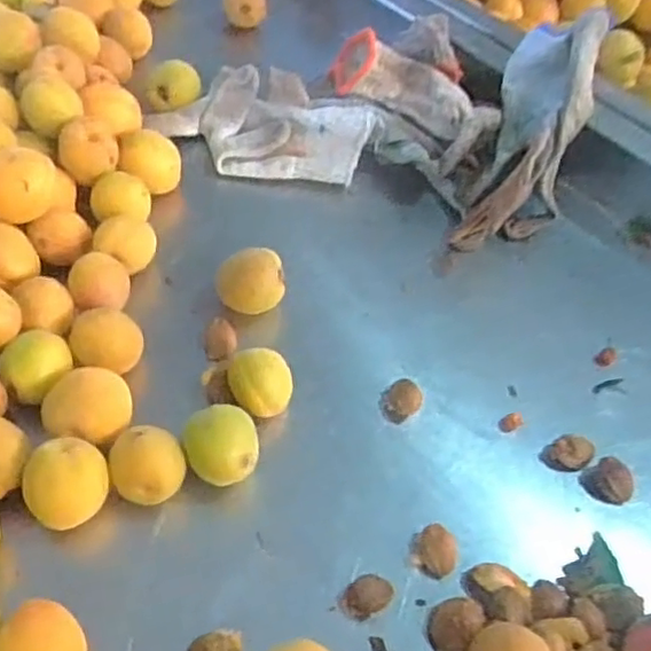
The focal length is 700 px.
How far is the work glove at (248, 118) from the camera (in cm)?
53.0
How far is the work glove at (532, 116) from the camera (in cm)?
49.4
